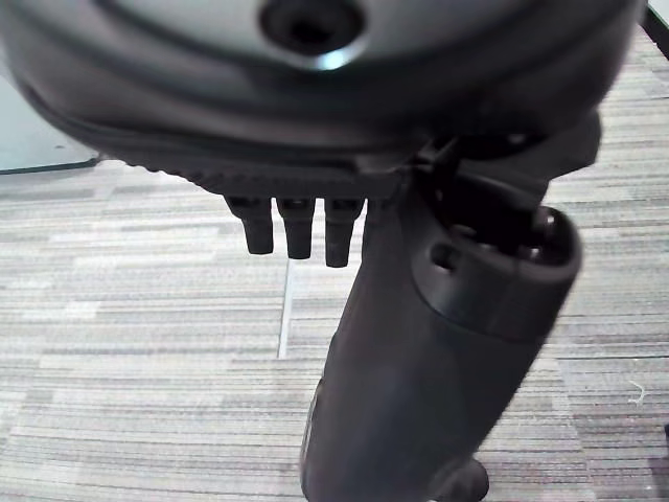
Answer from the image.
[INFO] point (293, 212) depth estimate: 4.7in
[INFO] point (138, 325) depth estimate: 24.7in
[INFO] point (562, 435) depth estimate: 19.4in
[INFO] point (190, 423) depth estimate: 20.9in
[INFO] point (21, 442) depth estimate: 21.1in
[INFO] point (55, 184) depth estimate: 33.4in
